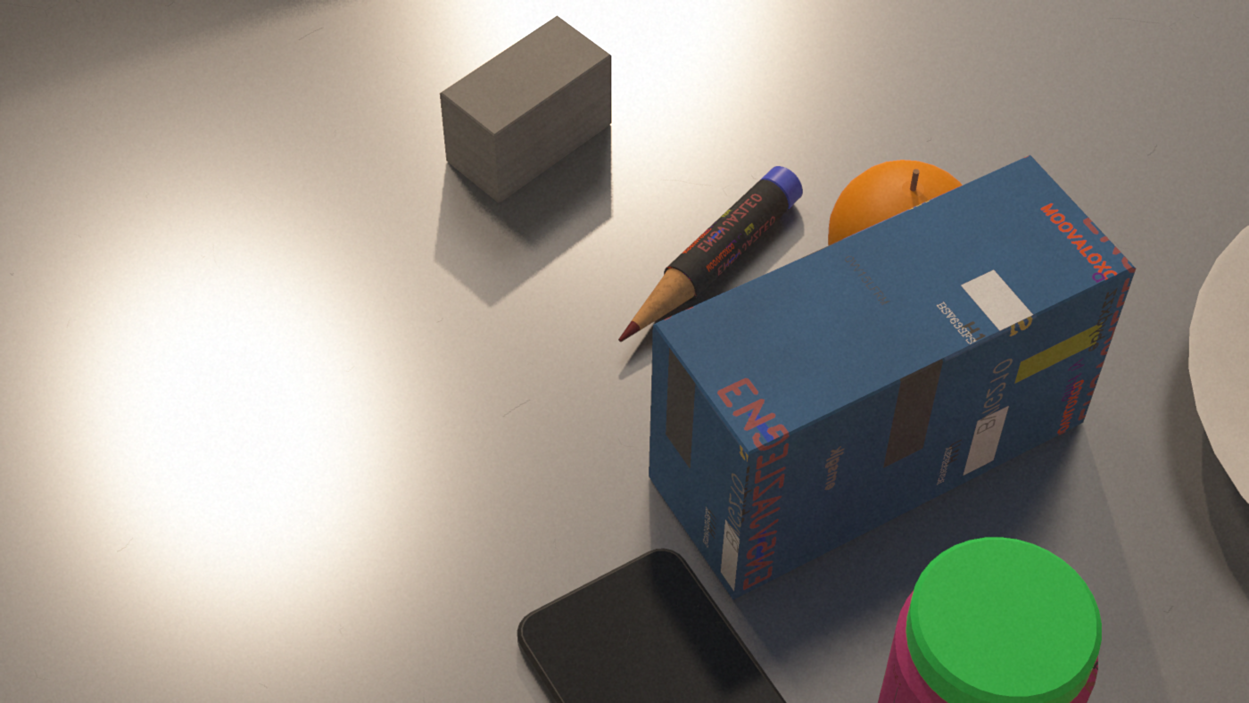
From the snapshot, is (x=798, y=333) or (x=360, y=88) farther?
(x=360, y=88)

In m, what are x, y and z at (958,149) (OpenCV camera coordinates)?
(0.144, -0.087, 0.842)

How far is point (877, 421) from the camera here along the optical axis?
26.08 inches

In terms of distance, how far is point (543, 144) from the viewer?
819 millimetres

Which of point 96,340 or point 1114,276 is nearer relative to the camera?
point 1114,276

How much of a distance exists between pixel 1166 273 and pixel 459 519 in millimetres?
308

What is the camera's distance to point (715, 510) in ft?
2.244

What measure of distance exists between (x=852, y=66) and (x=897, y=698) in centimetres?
35.3

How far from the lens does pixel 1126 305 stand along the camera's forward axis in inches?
31.14

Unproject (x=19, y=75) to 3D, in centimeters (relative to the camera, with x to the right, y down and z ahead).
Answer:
(-26.8, -12.2, 86.5)

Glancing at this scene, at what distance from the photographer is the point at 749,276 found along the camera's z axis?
0.799 meters

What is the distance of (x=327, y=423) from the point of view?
754 millimetres

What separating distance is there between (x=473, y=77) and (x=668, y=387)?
0.649 feet

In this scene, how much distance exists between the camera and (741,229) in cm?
79.3

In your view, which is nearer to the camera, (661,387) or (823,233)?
(661,387)

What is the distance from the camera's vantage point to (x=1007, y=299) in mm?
670

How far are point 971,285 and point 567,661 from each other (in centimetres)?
19.2
